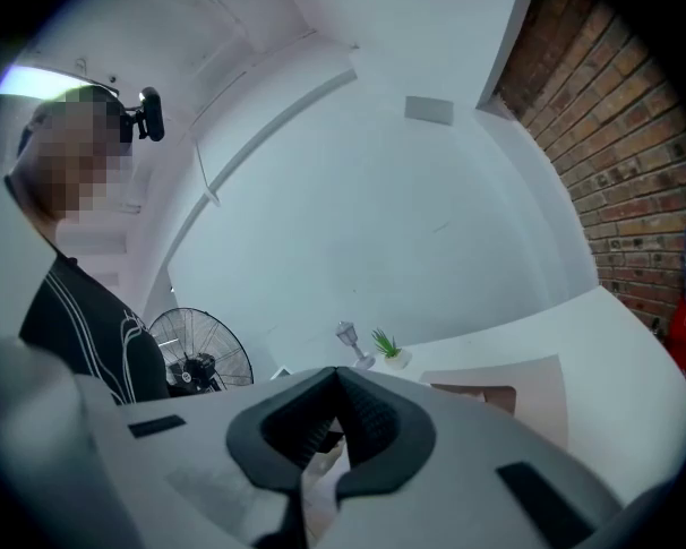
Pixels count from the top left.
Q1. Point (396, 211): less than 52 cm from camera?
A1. nope

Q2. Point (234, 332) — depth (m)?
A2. roughly 1.01 m

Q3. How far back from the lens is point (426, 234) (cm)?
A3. roughly 68 cm

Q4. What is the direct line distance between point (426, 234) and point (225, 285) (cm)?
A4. roughly 121 cm

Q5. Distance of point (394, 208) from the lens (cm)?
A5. roughly 71 cm

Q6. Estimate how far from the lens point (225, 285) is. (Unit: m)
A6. roughly 1.01 m

